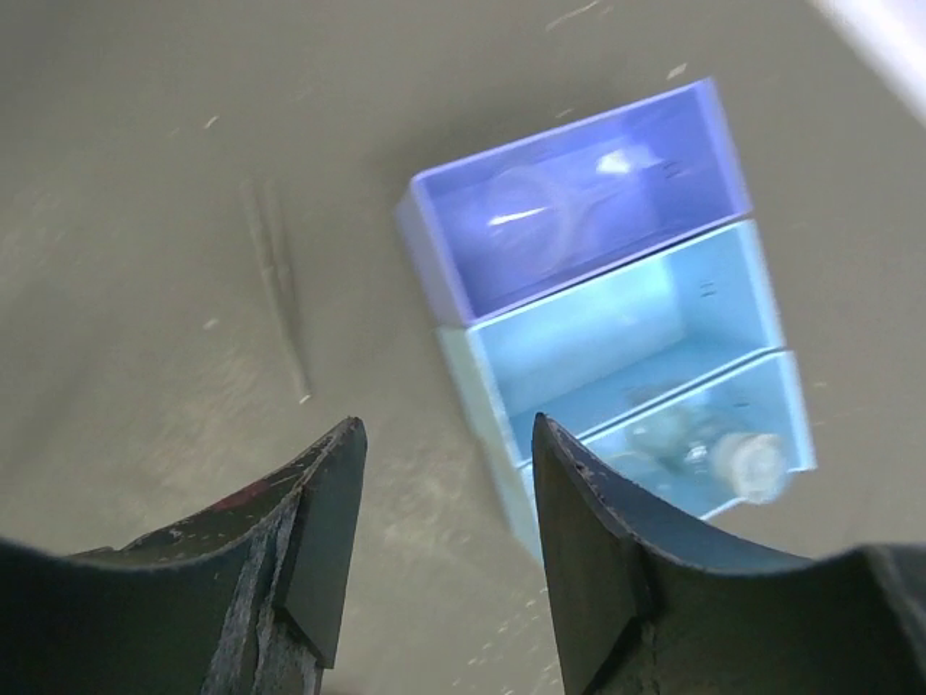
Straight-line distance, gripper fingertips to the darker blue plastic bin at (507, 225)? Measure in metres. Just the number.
0.220

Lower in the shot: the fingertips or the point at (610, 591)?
the point at (610, 591)

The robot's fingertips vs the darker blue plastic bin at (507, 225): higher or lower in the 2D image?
lower

